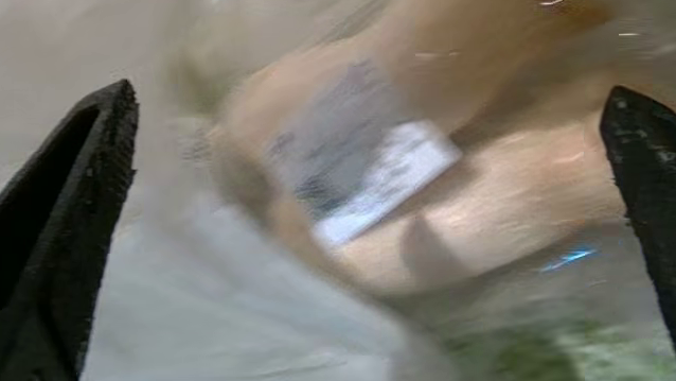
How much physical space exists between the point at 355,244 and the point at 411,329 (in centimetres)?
2.8

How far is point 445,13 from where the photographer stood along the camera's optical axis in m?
0.18

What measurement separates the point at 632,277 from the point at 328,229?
0.272ft

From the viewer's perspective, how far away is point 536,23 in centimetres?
17.6

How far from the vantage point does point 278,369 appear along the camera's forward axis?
19.8 centimetres

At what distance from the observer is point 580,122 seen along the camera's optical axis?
0.595 ft

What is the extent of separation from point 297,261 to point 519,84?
0.08 m

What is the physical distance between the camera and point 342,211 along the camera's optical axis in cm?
20.1

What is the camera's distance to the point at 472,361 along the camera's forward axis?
194 mm

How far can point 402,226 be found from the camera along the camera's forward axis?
0.20 m

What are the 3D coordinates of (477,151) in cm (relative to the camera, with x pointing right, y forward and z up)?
(3.9, 19.3, 1.1)

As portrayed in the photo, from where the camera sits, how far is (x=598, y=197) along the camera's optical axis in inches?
7.20

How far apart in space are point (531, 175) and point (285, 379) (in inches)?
3.50

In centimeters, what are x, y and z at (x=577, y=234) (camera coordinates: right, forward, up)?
(6.4, 18.7, -1.1)

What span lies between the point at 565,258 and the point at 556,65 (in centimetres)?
5.2

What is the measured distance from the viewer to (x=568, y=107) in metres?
0.18

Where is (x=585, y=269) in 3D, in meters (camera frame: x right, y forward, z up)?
(0.066, 0.187, -0.021)
